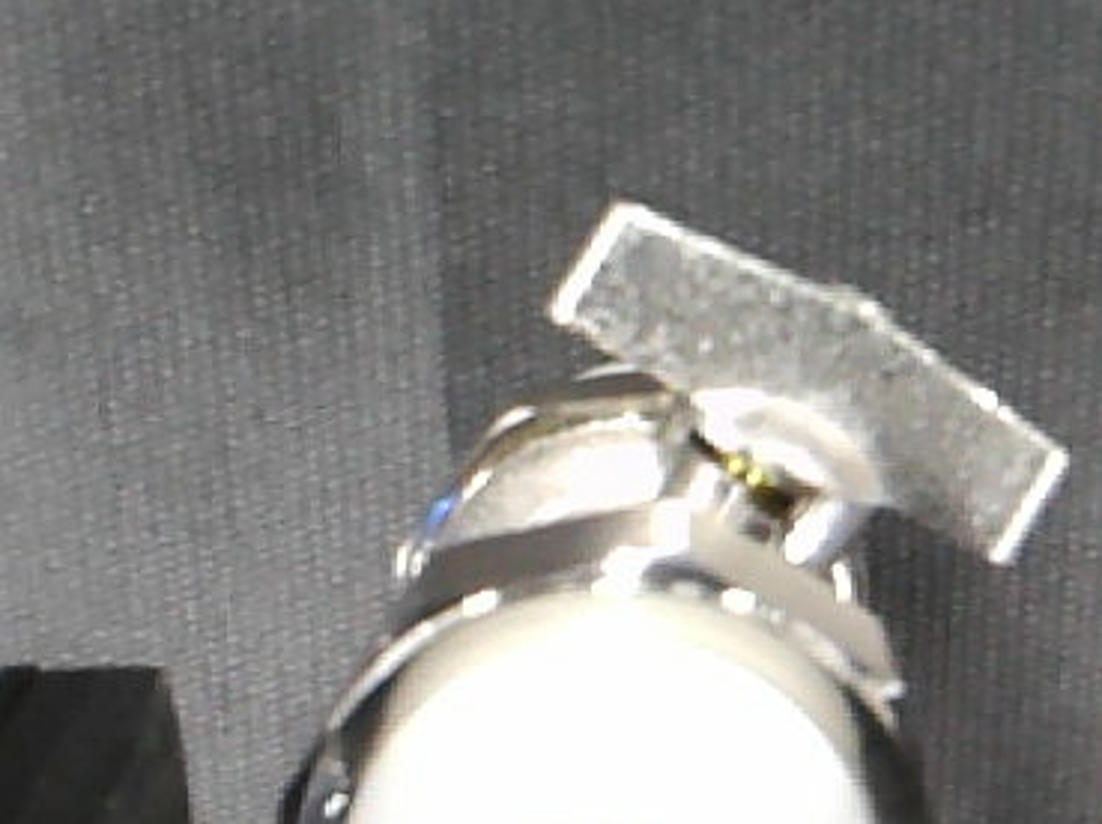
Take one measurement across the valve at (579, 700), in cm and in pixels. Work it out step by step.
Physical size ≈ 4.0 cm
Edge pixels: (380, 651), (922, 785)
Apparent size = √((922 - 380)² + (785 - 651)²) = 558 px
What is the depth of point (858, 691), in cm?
10.6
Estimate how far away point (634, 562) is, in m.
0.106
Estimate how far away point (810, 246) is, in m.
0.170
